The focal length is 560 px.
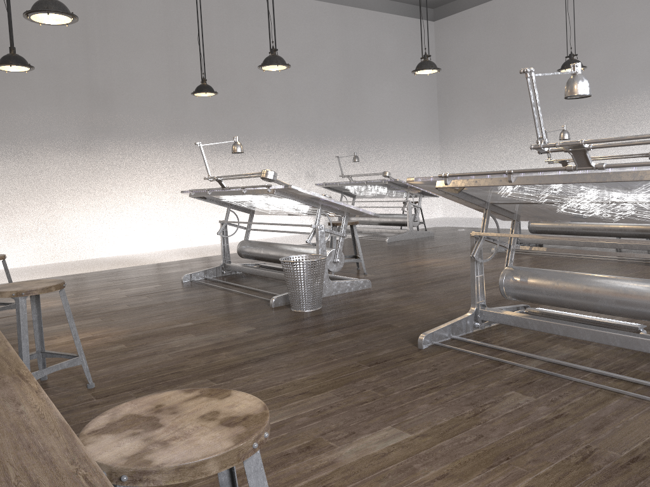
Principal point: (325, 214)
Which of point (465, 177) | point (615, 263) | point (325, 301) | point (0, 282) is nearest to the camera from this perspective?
point (465, 177)

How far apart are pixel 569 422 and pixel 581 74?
1467 mm

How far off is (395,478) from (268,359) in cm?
134

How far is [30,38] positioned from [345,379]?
7337mm

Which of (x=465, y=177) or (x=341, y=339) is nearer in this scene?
(x=465, y=177)

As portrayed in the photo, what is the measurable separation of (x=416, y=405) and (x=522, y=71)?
4.63 ft

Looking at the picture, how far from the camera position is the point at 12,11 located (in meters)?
7.60

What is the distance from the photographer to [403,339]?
3.18 m

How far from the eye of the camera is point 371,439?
6.48 feet

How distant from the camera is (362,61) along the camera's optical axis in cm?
1126

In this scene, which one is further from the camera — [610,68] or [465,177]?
[610,68]

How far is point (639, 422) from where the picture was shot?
1.99 m

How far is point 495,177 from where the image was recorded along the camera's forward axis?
2.66m

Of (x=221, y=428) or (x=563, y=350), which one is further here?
(x=563, y=350)

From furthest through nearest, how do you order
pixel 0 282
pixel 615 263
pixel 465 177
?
pixel 0 282 → pixel 615 263 → pixel 465 177

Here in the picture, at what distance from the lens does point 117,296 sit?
198 inches

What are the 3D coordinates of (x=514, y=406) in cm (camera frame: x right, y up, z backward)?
(74, -75, -219)

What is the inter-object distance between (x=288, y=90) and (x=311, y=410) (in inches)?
337

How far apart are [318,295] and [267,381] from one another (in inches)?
57.7

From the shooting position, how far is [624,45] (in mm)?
9265

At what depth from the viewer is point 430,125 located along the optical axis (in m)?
12.4

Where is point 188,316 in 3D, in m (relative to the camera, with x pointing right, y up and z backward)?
(-0.98, -0.74, -4.06)

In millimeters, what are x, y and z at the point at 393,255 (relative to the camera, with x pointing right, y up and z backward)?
(820, -497, -6694)
